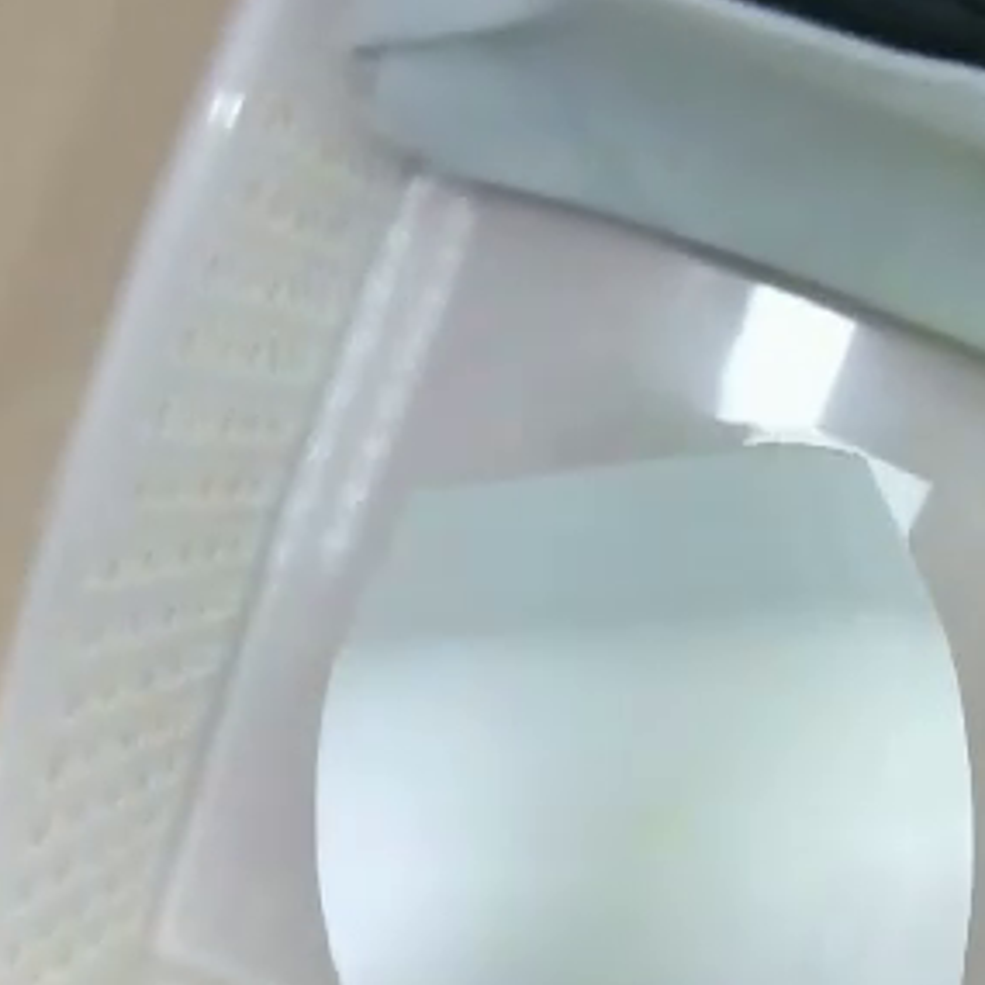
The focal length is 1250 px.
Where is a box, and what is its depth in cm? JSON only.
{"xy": [644, 883], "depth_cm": 8.8}
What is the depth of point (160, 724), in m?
0.229
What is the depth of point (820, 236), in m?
0.189
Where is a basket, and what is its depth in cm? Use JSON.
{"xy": [129, 679], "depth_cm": 21.1}
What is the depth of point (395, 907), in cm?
9.0
